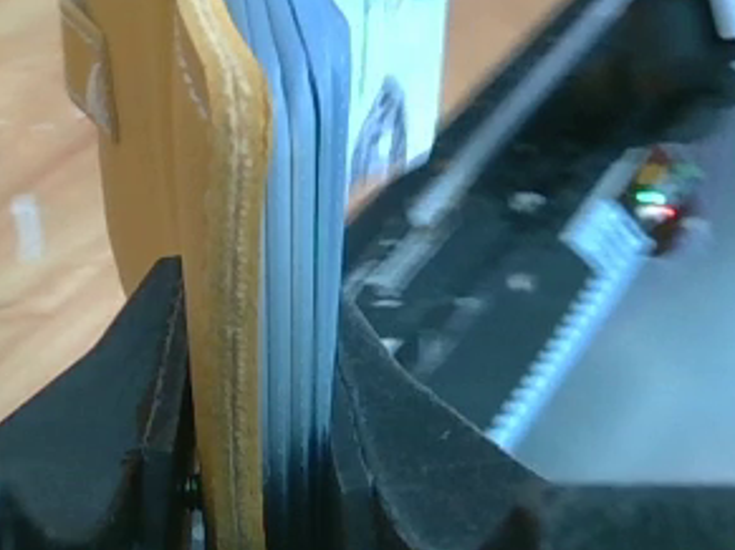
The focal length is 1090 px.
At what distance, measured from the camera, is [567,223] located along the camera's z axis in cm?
70.5

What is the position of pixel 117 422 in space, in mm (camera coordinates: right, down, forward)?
(-22, 13, 94)

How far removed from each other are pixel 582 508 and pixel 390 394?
60 mm

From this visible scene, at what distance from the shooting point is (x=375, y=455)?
89mm

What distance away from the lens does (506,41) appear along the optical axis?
72.4 cm

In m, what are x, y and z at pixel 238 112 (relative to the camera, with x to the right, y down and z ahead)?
(-0.011, -0.014, 0.090)

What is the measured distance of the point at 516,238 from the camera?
0.68 meters

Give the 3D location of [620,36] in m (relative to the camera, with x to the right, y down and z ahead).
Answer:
(0.149, -0.142, 0.651)

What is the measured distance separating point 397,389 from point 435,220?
1.826 feet

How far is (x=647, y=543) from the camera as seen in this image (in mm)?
40

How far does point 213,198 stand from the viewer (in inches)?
3.58

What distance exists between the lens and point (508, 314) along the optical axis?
0.66 meters

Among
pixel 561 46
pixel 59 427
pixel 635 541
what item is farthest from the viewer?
pixel 561 46

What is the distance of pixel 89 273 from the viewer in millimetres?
543

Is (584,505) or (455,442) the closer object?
(584,505)

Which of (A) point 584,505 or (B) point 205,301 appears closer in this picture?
(A) point 584,505

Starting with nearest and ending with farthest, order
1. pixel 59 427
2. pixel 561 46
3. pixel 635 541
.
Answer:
pixel 635 541, pixel 59 427, pixel 561 46

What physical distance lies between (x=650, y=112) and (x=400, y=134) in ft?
1.46

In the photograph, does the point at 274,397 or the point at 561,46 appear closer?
the point at 274,397

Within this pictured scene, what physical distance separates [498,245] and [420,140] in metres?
0.43

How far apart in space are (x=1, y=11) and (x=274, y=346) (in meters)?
0.51

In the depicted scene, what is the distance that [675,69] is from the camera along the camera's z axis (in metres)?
0.61

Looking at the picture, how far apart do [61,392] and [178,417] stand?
0.01 meters
